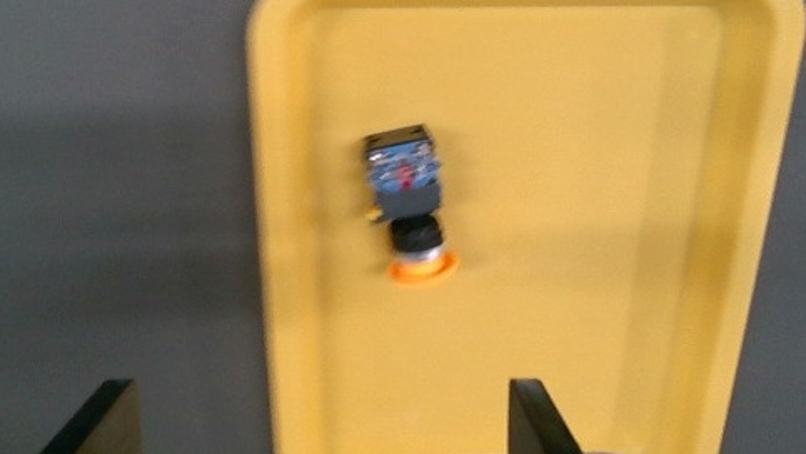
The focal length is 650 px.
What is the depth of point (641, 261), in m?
0.373
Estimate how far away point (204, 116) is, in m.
0.338
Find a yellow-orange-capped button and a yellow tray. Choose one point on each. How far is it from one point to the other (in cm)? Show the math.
Yellow-orange-capped button: at (403, 199), depth ≈ 32.0 cm
Yellow tray: at (648, 107), depth ≈ 34.3 cm
Difference across the image ≈ 14.1 cm
Depth difference = 34.3 - 32.0 = 2.3 cm
Distance = √(difference across the image² + depth difference²) = √(14.1² + 2.3²) = 14.3 cm
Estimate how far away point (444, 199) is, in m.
0.355
